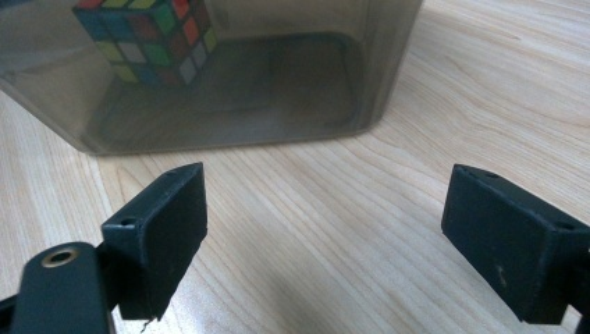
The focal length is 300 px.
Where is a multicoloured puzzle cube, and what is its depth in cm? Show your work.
Location: (152, 35)
Edges: (95, 42), (216, 42)
Size in the image = 216 − 95 = 121 px
Real size ≈ 4.6 cm
Depth = focal length × real size / size in the image = 300 × 4.6 / 121 = 11.4 cm
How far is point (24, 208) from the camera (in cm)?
16.6
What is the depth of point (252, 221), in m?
0.151
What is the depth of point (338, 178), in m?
0.163
